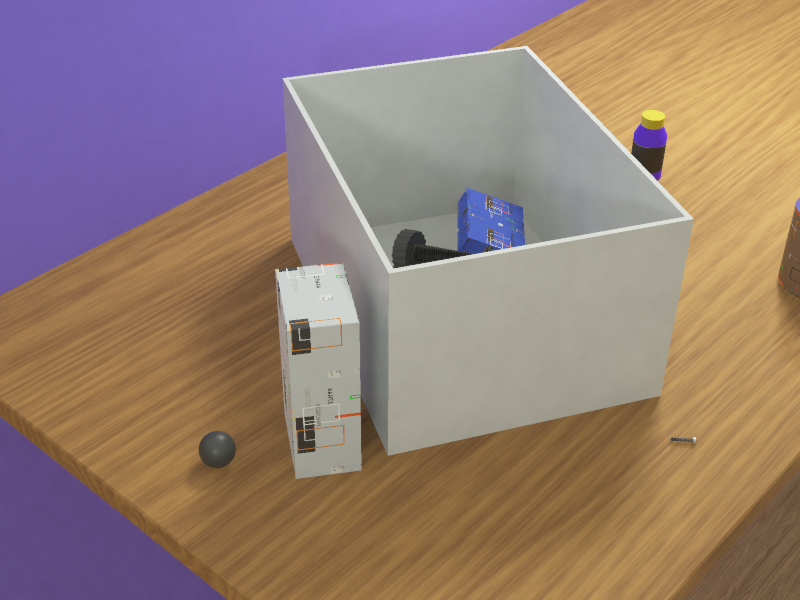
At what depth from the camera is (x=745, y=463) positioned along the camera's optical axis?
1.157 metres

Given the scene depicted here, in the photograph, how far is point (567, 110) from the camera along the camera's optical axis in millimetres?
1318

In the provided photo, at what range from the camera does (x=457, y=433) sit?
1173 mm

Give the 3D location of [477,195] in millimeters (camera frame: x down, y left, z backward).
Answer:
(-120, -89, -1356)

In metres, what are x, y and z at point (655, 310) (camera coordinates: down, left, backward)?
(0.010, -0.252, -1.160)

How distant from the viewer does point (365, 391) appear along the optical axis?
3.960ft

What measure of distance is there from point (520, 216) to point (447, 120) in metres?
0.160

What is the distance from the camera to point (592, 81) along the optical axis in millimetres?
1828

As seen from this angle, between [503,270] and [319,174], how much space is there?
0.265 m

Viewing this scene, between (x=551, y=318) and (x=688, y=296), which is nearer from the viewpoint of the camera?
(x=551, y=318)

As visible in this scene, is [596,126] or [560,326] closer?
[560,326]

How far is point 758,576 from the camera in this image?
2.058 metres

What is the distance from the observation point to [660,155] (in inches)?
61.54

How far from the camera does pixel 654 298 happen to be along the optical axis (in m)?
1.150

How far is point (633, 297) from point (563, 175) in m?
0.265

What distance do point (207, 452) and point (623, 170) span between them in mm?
507

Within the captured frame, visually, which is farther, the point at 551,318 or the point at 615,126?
the point at 615,126

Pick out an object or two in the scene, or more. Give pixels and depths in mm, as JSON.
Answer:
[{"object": "ball", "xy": [217, 449], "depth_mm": 1122}]
